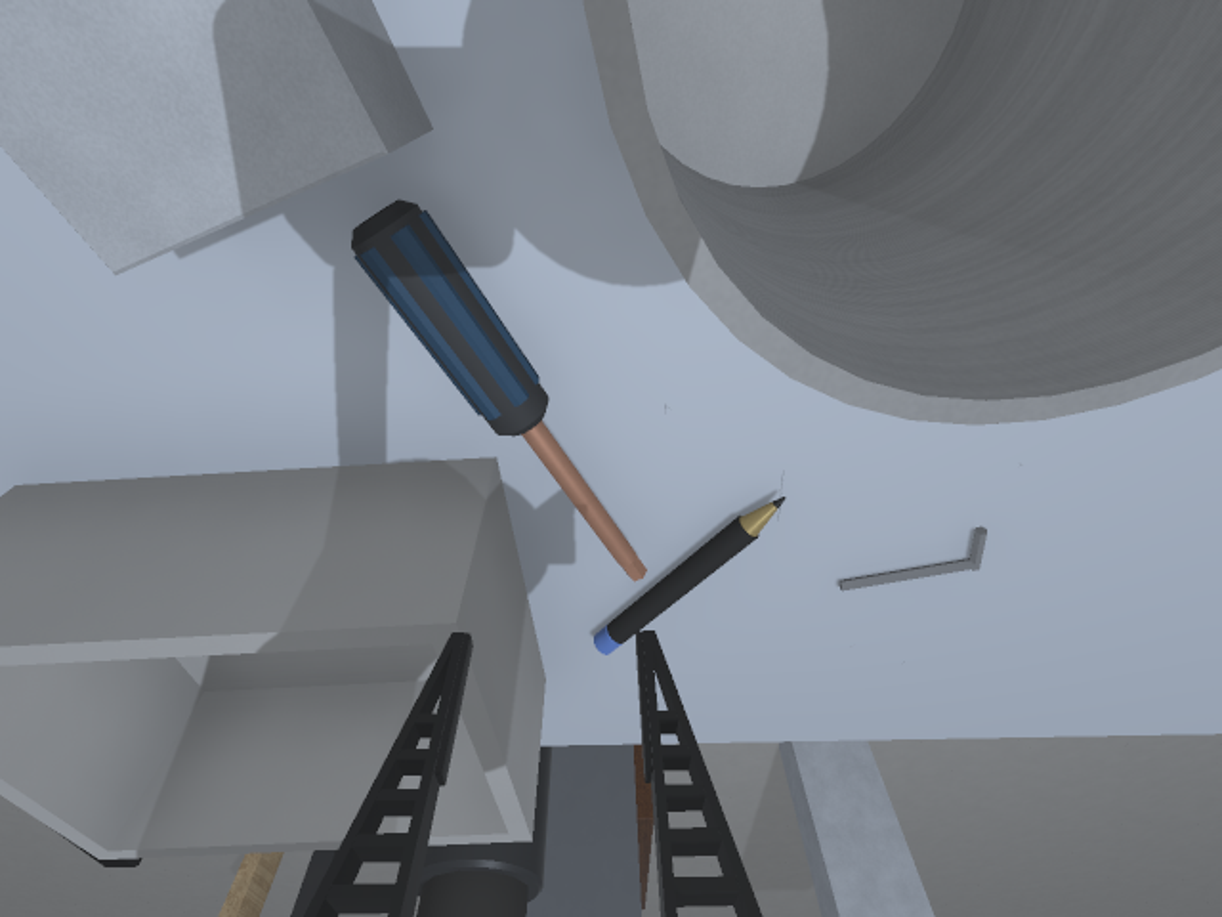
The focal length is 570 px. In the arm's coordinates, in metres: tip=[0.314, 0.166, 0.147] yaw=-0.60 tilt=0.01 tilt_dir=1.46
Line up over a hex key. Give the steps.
Hex key: pixel (923, 570)
Going straight down, the gripper lands at: (566, 472)
Gap right in the picture ≈ 0.142 m
Gap up in the picture ≈ -0.058 m
Picture right, in the arm's axes = (cos(yaw), sin(yaw)) = (cos(-0.60), sin(-0.60)) = (0.825, -0.565)
Picture up, in the arm's axes = (-sin(yaw), cos(yaw)) = (0.565, 0.825)
Move = gap right × picture right + gap up × picture up = 0.142 × (0.825, -0.565) + (-0.058) × (0.565, 0.825) = (0.084, -0.128) m
Target = tip + move = (0.314, 0.166) + (0.084, -0.128) = (0.398, 0.038) m
Length of the move = √(0.084² + (-0.128)²) = 0.153 m
Lined up to begin with (within 0.02 m)? 0.153 ≥ 0.02, so no
